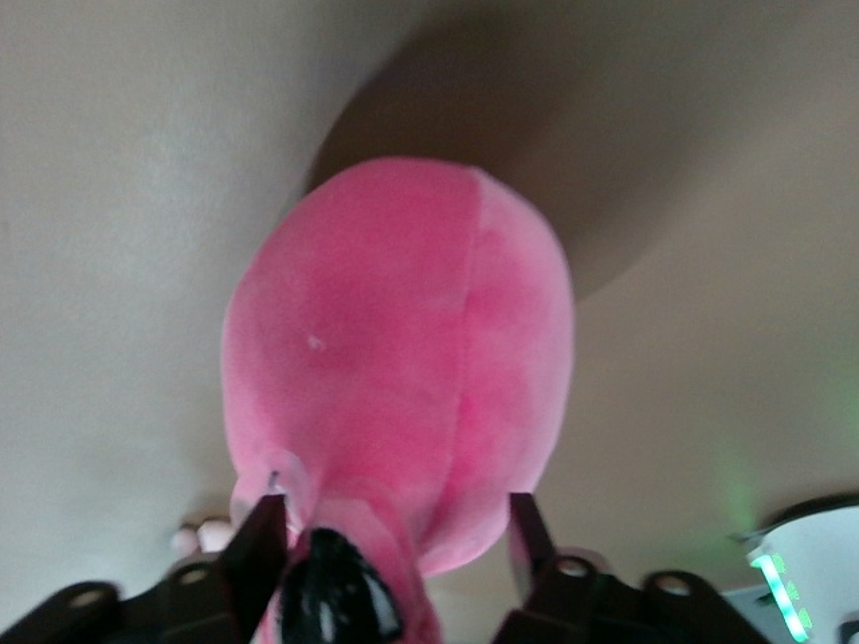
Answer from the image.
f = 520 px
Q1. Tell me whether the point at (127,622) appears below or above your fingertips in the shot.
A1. Below

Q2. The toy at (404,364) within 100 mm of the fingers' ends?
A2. Yes

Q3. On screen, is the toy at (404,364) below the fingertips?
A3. No

